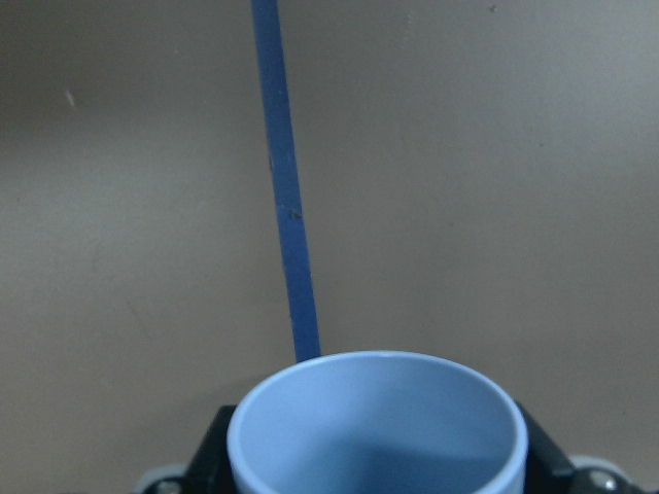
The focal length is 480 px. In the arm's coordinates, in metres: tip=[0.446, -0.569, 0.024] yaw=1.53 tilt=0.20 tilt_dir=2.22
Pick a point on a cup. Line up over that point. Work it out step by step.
Cup: at (365, 422)
Spot straight below the gripper: (365, 418)
Gap right in the picture ≈ 0.000 m
Gap up in the picture ≈ -0.001 m
Picture right, in the arm's axes = (cos(yaw), sin(yaw)) = (cos(1.53), sin(1.53)) = (0.041, 0.999)
Picture up, in the arm's axes = (-sin(yaw), cos(yaw)) = (-0.999, 0.041)
Move = gap right · picture right + gap up · picture up = 0.000 · (0.041, 0.999) + (-0.001) · (-0.999, 0.041) = (0.001, 0.000) m
Goal = tip + move = (0.446, -0.569) + (0.001, 0.000) = (0.447, -0.569) m
Length of the move = √(0.001² + 0.000²) = 0.001 m
Lined up to begin with (within 0.02 m)? 0.001 < 0.02, so yes
